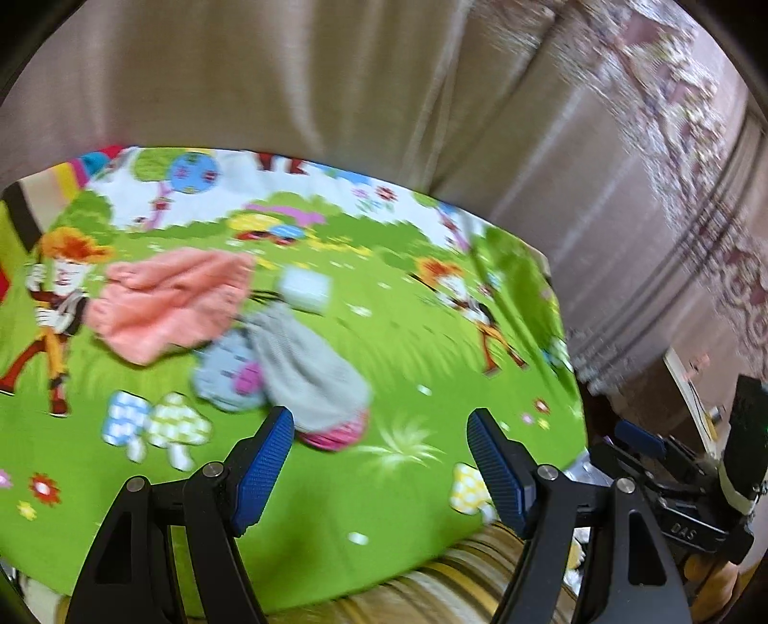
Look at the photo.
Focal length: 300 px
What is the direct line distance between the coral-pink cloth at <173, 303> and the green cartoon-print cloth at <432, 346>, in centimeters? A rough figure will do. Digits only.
31
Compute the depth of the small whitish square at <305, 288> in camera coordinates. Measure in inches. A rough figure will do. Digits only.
13
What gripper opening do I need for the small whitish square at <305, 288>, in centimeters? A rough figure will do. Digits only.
6
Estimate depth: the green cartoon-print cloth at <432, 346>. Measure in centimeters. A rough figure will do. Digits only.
38
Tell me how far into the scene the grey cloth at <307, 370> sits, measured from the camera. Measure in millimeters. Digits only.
247
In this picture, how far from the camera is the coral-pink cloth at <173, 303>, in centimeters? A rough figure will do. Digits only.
23
